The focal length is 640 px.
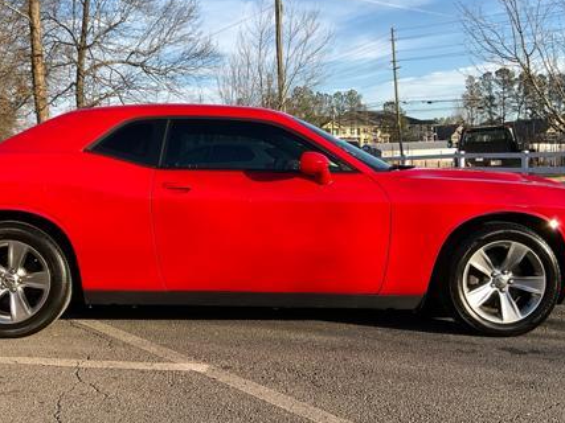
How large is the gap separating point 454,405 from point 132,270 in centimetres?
222

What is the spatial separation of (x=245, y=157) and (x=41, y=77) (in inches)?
582

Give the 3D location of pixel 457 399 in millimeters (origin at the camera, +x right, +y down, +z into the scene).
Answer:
(910, 988, 3421)

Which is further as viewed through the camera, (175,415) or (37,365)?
(37,365)

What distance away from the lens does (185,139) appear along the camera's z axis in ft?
14.6

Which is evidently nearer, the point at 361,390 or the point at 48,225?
the point at 361,390

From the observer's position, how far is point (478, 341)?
442 centimetres

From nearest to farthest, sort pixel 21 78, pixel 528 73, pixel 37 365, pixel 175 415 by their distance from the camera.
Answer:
pixel 175 415 → pixel 37 365 → pixel 528 73 → pixel 21 78

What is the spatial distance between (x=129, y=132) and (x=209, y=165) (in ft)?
2.10

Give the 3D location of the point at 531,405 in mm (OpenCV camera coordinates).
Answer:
(1271, 995, 3382)

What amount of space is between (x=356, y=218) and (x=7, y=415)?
95.4 inches

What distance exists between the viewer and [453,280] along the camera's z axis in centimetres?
441

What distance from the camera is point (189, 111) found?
14.9ft

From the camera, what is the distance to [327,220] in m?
4.28

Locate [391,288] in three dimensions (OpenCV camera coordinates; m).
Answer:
(0.73, 0.52, 4.37)

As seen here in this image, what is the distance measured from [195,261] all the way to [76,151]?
115cm

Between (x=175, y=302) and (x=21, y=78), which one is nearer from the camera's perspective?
(x=175, y=302)

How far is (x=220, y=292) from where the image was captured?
438 cm

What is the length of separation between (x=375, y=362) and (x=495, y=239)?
47.9 inches

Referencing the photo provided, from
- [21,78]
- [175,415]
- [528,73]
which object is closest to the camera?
[175,415]

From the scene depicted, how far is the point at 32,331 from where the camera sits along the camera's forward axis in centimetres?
433

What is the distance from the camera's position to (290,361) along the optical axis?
3.96 m

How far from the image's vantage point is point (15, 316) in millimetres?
4320
